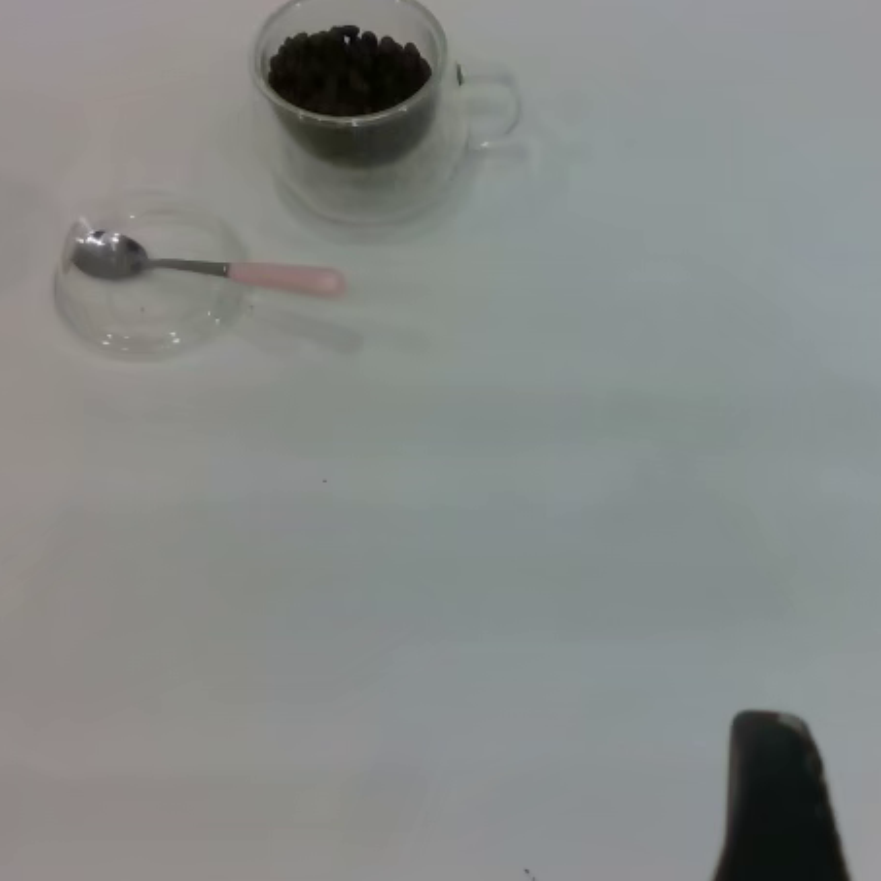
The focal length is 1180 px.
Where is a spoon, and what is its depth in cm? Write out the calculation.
Location: (107, 255)
Endpoints: (75, 249), (339, 295)
Size in pixels = sqrt((339 - 75)**2 + (295 - 249)**2) = 268 px
True size ~ 12.8 cm
Distance = focal length * true size / size in pixels = 1180 * 12.8 / 268 = 56.4 cm
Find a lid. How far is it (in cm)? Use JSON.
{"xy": [160, 310], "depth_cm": 55.4}
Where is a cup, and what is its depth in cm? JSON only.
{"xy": [372, 168], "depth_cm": 56.2}
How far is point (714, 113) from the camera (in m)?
0.628
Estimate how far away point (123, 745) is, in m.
0.457
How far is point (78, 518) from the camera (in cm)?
50.2
